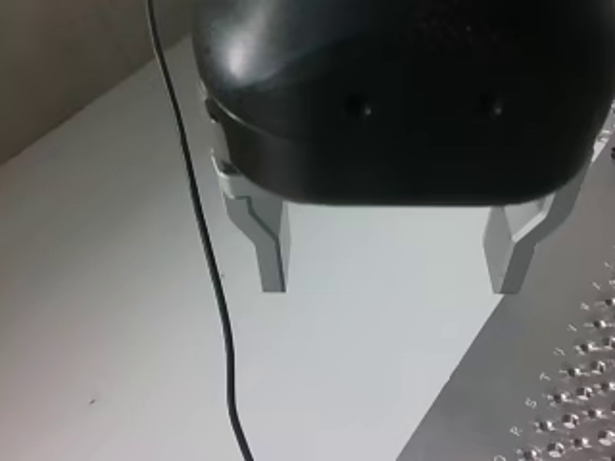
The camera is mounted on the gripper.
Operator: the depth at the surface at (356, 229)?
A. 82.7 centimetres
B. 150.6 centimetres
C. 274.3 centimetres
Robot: B.
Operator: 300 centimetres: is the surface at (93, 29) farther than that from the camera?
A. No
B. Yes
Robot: A.
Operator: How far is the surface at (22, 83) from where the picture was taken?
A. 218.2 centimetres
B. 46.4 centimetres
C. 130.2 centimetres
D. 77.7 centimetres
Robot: A.
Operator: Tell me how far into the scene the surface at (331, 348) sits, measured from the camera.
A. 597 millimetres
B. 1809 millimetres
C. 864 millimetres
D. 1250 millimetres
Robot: D.
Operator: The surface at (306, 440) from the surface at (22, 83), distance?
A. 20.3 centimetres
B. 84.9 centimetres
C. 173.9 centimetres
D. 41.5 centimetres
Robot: C.
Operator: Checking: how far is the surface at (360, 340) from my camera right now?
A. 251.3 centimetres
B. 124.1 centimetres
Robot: B.
